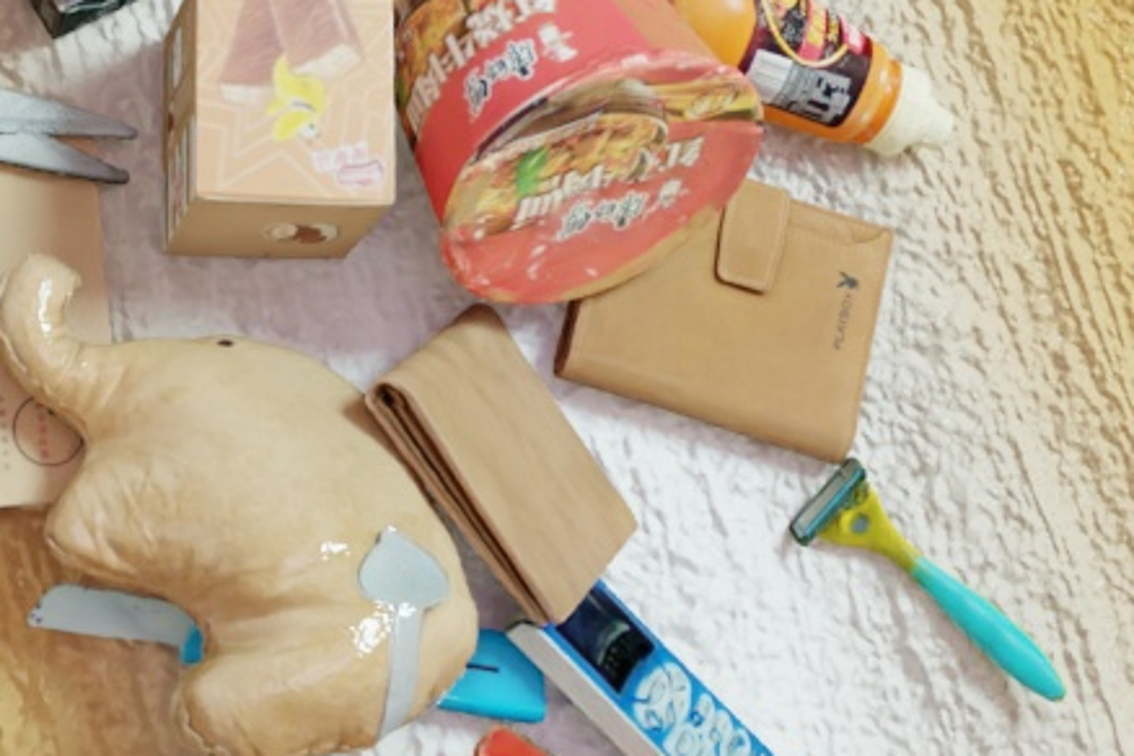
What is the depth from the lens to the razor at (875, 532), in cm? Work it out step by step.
Opposite edges: (833, 471), (1058, 700)
Real size parallel to the image plane ≈ 13.4 cm
Apparent size = √((1058 - 833)² + (700 - 471)²) = 321 px
Focal length ≈ 2380 px
Depth = focal length · real size / apparent size = 2380 · 13.4 / 321 = 99.4 cm
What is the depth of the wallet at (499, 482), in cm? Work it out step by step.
Opposite edges: (419, 346), (592, 587)
Real size parallel to the image plane ≈ 11.6 cm
Apparent size = √((592 - 419)² + (587 - 346)²) = 297 px
Depth = focal length · real size / apparent size = 2380 · 11.6 / 297 = 93.0 cm
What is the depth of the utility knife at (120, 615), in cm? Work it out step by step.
Opposite edges: (44, 592), (546, 684)
Real size parallel to the image plane ≈ 19.6 cm
Apparent size = √((546 - 44)² + (684 - 592)²) = 510 px
Depth = focal length · real size / apparent size = 2380 · 19.6 / 510 = 91.5 cm
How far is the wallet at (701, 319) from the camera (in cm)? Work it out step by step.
Opposite edges: (565, 313), (860, 405)
Real size parallel to the image plane ≈ 13.0 cm
Apparent size = √((860 - 565)² + (405 - 313)²) = 309 px
Depth = focal length · real size / apparent size = 2380 · 13.0 / 309 = 100.1 cm
